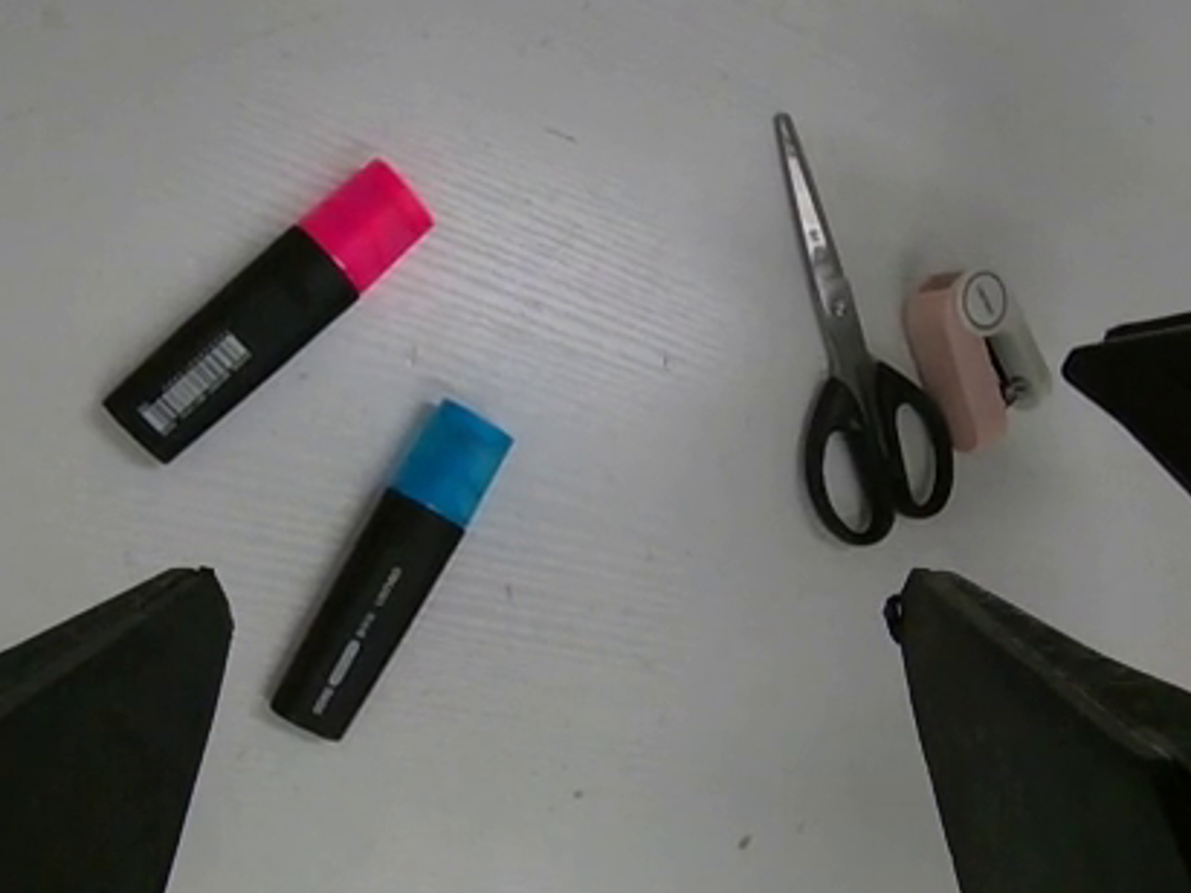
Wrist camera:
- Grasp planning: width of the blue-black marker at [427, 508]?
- 2.5 centimetres
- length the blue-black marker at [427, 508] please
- 10.2 centimetres
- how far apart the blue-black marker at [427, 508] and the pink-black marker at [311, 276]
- 7.4 centimetres
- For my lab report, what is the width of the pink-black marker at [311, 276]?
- 2.5 centimetres
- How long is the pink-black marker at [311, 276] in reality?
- 10.3 centimetres
